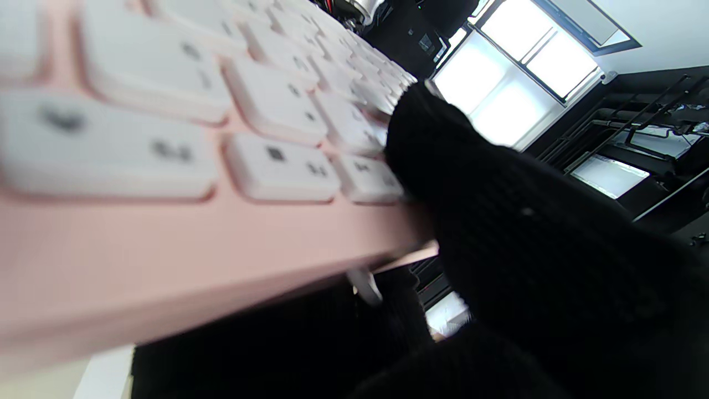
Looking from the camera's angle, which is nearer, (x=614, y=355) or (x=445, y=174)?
(x=614, y=355)

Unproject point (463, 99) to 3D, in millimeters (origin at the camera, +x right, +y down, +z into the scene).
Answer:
(1545, -1322, 3872)

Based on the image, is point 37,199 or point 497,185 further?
point 497,185

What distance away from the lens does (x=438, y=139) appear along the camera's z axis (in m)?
0.084

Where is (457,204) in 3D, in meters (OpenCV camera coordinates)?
(0.027, 0.001, 0.070)

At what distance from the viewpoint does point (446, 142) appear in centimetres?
8.3

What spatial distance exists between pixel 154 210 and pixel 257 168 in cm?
2.1

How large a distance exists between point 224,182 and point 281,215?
1.3 centimetres

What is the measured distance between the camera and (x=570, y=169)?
3.358 m

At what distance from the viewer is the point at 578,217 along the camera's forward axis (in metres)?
0.060

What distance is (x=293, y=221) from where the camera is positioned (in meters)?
0.066

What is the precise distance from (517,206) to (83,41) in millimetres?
90

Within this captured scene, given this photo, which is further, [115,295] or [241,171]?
[241,171]

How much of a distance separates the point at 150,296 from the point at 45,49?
0.047 metres

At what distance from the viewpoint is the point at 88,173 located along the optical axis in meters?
0.045

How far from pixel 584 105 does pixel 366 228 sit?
4.476m

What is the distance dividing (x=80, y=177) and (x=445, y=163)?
76mm

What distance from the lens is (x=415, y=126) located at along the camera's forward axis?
3.49 inches

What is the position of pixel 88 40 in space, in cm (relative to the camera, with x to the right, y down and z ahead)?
(-4.6, -3.0, 5.5)

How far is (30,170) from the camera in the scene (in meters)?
0.040

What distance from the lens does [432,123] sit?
0.085 m
